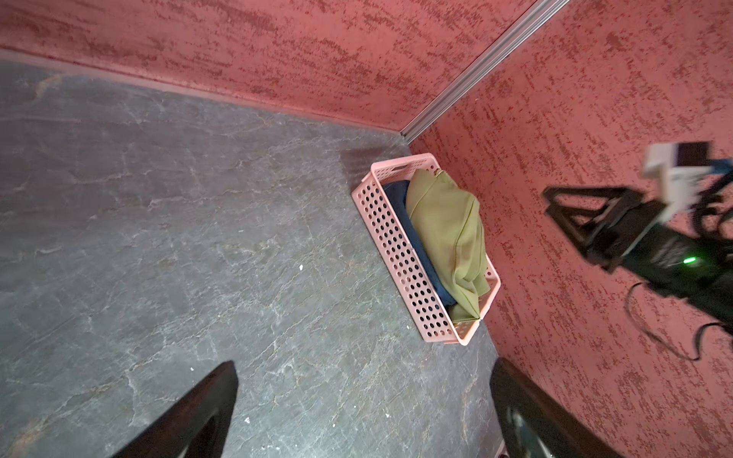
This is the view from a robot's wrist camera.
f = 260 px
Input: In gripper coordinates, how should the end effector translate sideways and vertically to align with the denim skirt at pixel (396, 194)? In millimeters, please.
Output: Right: 63 millimetres and down: 82 millimetres
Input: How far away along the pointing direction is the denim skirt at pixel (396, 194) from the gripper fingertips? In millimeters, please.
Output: 405 millimetres
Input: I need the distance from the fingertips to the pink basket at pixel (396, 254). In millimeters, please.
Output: 393 millimetres
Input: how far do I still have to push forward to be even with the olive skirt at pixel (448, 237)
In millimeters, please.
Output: 324 millimetres
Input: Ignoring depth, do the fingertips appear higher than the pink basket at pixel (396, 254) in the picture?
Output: No
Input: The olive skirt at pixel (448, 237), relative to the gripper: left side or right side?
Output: Right
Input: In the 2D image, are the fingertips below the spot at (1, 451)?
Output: No
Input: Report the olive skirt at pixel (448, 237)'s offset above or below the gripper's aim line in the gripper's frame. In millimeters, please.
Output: Down: 128 millimetres
